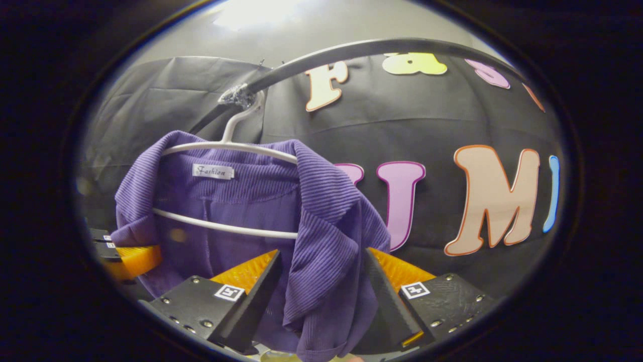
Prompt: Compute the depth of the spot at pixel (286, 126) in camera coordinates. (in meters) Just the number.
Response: 0.64

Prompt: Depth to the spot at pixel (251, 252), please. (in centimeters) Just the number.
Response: 14

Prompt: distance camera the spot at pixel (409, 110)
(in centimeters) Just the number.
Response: 37

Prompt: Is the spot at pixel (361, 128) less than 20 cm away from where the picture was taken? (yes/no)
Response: No

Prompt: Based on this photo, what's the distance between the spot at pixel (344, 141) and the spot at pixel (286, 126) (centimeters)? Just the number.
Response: 29

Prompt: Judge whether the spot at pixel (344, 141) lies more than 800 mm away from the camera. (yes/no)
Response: No

